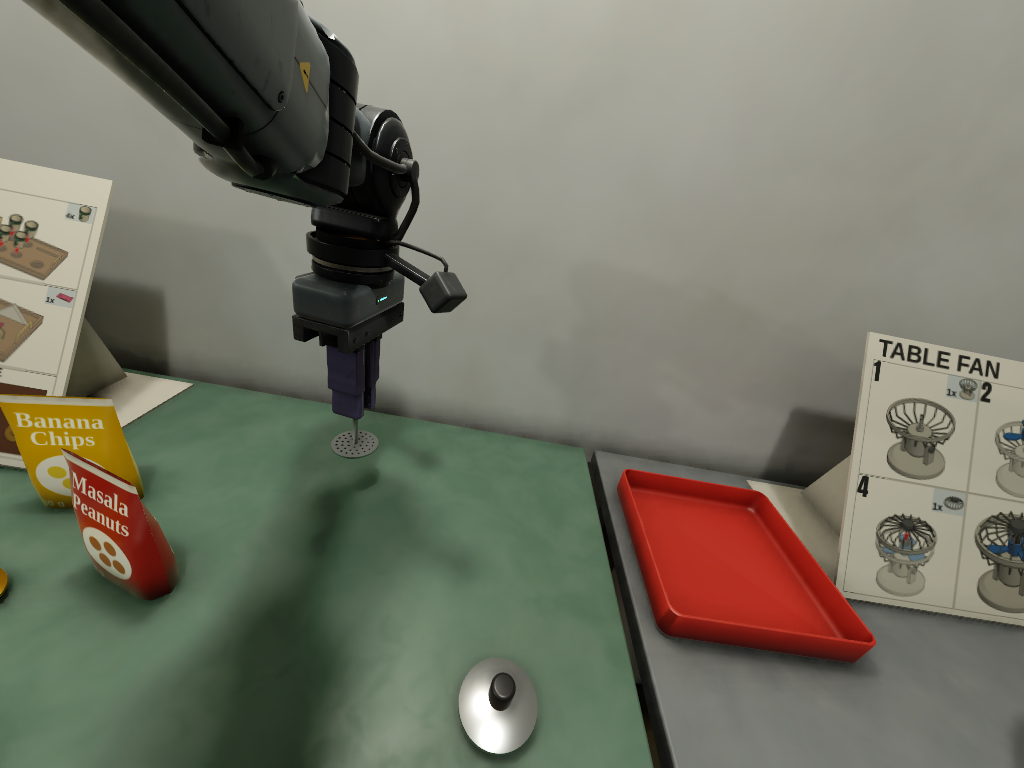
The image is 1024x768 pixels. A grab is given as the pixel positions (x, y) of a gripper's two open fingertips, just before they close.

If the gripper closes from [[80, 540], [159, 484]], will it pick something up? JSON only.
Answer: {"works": true}

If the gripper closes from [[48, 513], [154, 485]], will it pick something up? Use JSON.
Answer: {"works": true}

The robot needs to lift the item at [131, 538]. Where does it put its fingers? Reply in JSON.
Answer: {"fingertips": [[73, 522], [137, 483]]}

